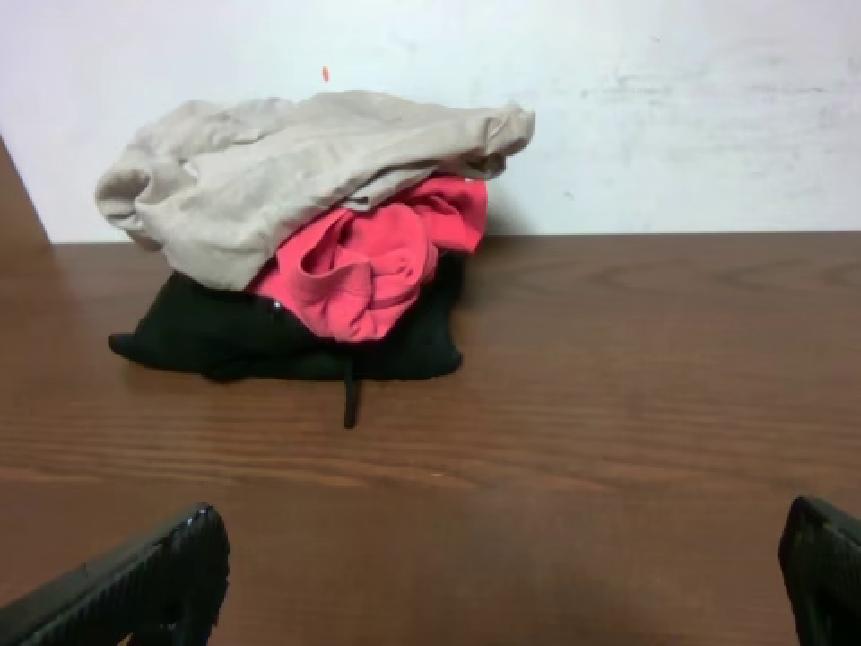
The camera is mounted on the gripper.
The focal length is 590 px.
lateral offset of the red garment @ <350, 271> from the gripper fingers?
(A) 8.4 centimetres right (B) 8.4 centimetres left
B
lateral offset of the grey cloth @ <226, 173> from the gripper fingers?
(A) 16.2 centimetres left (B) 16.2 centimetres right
A
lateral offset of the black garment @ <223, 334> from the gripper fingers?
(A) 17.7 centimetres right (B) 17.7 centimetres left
B
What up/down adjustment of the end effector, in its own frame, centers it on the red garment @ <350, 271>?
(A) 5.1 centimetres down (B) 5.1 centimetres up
A
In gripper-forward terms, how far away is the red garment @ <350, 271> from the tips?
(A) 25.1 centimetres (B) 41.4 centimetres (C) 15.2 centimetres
A
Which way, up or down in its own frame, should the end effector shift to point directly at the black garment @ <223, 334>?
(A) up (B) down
B
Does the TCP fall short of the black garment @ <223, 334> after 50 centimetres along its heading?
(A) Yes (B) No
B
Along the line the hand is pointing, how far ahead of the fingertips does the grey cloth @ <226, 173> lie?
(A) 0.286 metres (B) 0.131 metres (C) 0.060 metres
A
